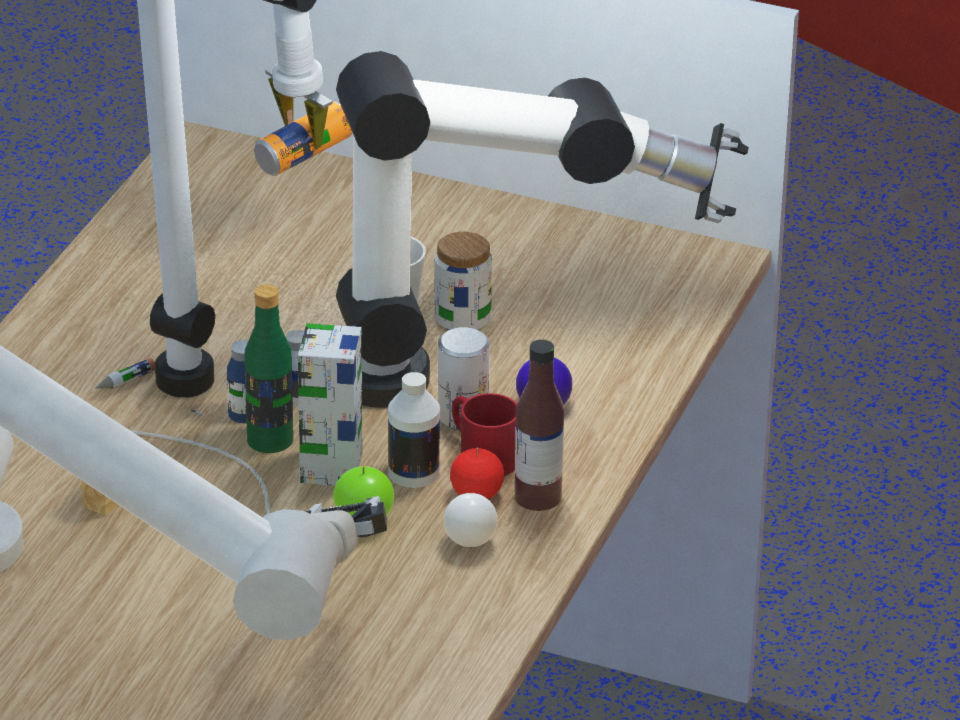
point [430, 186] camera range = 5.4 m
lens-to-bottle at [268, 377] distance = 4.8 m
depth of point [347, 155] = 5.4 m
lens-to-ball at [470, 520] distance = 4.7 m
